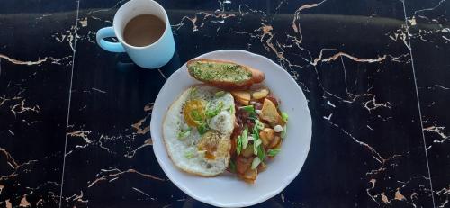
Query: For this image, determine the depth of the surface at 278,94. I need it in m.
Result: 1.179 m
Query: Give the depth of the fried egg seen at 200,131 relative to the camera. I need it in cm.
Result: 114.1 cm
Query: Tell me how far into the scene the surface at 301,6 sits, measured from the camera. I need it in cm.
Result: 131.2 cm
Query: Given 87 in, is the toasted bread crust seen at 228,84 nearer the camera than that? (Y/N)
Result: Y
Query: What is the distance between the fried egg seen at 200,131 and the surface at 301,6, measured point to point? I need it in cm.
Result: 32.8 cm
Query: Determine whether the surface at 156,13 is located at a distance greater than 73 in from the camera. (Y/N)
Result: N
